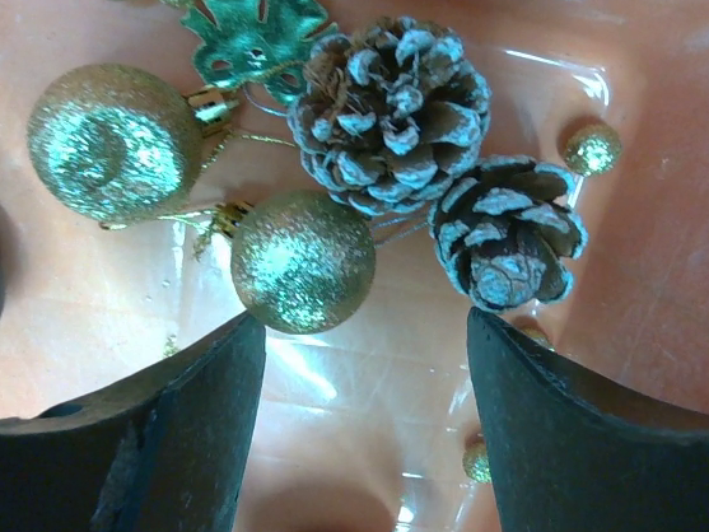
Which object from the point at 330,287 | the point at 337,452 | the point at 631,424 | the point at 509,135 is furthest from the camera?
the point at 337,452

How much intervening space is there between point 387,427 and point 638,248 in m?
0.108

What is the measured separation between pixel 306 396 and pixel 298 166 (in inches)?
3.41

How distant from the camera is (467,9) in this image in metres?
0.125

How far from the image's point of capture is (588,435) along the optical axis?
0.220 feet

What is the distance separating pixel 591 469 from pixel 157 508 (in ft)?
0.210

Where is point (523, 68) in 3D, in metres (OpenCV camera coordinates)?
(0.046, -0.053, 0.132)

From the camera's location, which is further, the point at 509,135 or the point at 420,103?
the point at 509,135

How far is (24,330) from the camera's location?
0.174 metres

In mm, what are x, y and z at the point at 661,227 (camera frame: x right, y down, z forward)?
(78, -10, 123)

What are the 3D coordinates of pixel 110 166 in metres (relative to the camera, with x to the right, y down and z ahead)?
(-0.054, -0.022, 0.111)

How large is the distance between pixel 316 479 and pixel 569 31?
0.578 feet

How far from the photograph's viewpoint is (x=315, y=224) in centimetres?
11.1

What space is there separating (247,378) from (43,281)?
8.6 centimetres

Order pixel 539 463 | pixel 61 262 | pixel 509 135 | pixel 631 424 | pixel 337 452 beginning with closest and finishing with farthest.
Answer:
pixel 631 424 < pixel 539 463 < pixel 509 135 < pixel 61 262 < pixel 337 452

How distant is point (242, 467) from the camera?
0.127 m

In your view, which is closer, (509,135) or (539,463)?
(539,463)

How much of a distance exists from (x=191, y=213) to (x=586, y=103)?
119mm

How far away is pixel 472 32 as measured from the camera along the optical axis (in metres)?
0.128

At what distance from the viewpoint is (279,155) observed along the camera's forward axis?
14.1 cm

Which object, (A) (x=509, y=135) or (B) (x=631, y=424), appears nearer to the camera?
(B) (x=631, y=424)

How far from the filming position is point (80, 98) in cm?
10.5

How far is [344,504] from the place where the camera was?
201mm
